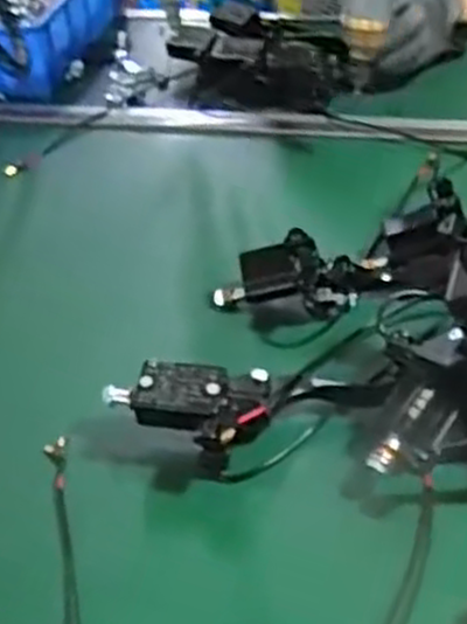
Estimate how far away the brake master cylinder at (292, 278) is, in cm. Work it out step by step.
Edge pixels: (212, 292), (354, 304)
True span ≈ 10.6 cm
Span in pixels = √((354 − 212)² + (304 − 292)²) = 143 px
Focal length ≈ 890 px
Depth = focal length × true span / span in pixels = 890 × 10.6 / 143 = 66.0 cm
